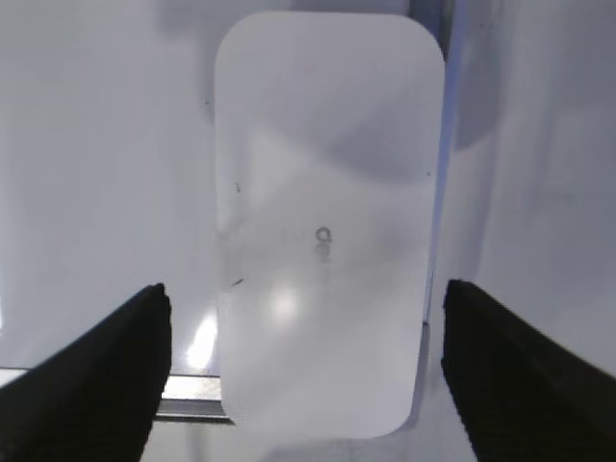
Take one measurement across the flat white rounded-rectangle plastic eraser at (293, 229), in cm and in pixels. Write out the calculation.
Physical span ≈ 5.9 cm
Opposite edges: (218, 229), (430, 229)
Span in the image = 430 − 218 = 212 px
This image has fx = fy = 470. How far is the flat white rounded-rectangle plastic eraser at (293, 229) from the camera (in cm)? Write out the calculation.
Distance from the camera = focal length × physical span / span in the image = 470 × 5.9 / 212 = 13.1 cm
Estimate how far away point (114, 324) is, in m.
0.10
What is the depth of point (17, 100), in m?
0.15
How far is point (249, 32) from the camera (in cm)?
12.3
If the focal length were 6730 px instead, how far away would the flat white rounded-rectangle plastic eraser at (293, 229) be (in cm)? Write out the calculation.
Distance from the camera = focal length × physical span / span in the image = 6730 × 5.9 / 212 = 187.3 cm
